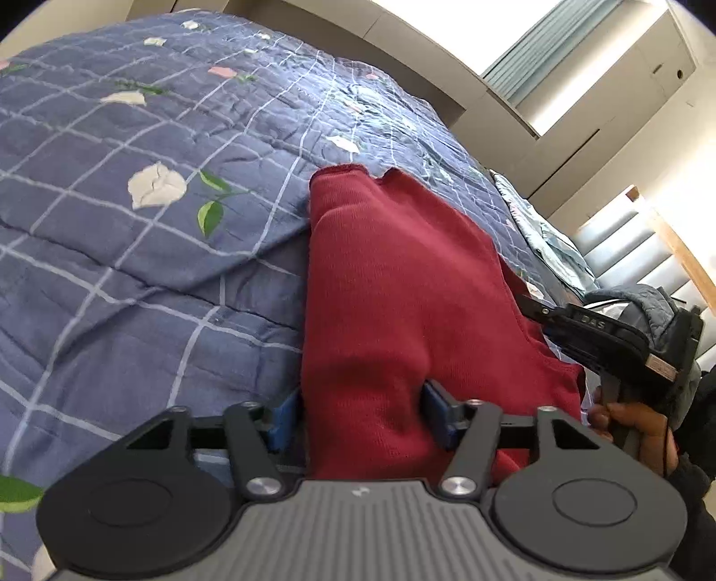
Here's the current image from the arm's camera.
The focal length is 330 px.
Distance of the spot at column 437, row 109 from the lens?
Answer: roughly 160.1 centimetres
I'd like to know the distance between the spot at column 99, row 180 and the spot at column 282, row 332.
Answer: roughly 16.2 centimetres
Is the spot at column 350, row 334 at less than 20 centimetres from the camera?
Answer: yes
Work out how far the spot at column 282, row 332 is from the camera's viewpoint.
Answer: roughly 18.8 centimetres
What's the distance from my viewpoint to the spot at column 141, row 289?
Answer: roughly 14.5 centimetres
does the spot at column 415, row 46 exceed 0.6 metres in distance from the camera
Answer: yes
